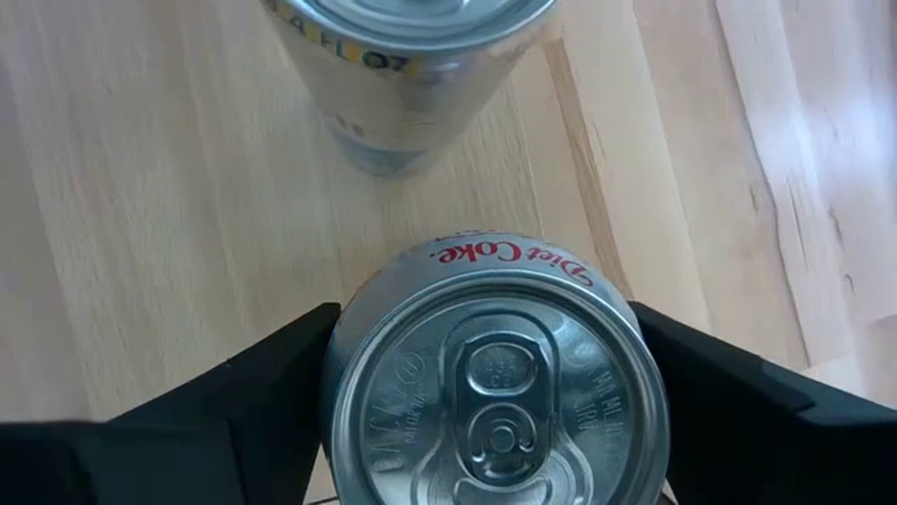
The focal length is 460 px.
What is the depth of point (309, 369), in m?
0.08
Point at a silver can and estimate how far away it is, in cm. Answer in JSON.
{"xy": [496, 400], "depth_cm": 7.7}
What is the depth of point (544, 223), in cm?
24.7
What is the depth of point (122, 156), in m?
0.18
